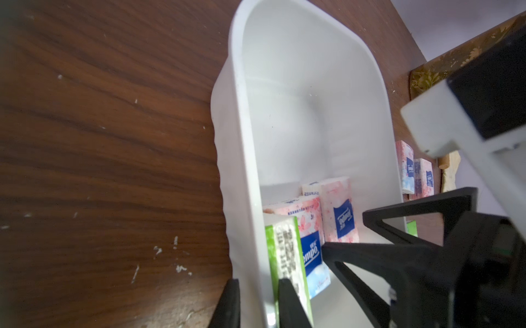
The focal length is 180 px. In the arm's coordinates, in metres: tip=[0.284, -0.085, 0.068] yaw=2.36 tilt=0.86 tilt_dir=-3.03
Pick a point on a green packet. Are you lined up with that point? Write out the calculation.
Green packet: pixel (284, 255)
Going straight down, the gripper lands at: (263, 281)
Error right in the picture ≈ 0.013 m
Error up in the picture ≈ 0.011 m
Picture right, in the arm's axes = (cos(yaw), sin(yaw)) = (cos(2.36), sin(2.36)) = (-0.710, 0.704)
Picture up, in the arm's axes = (-sin(yaw), cos(yaw)) = (-0.704, -0.710)
Move = error right · picture right + error up · picture up = 0.013 · (-0.710, 0.704) + 0.011 · (-0.704, -0.710) = (-0.017, 0.001) m
New position = tip + move = (0.284, -0.085) + (-0.017, 0.001) = (0.267, -0.084) m
Distance to move = √((-0.017)² + 0.001²) = 0.017 m
Lined up (within 0.02 m)? 0.017 < 0.02, so yes
